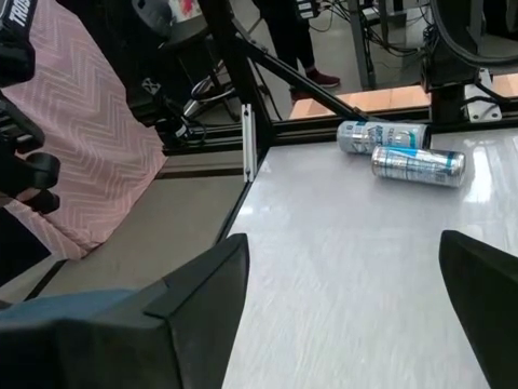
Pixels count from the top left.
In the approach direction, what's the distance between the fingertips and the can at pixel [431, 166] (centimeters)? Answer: 40.0 cm or so.
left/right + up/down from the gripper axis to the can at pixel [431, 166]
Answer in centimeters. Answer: Go 17.1 cm right and 8.7 cm down.
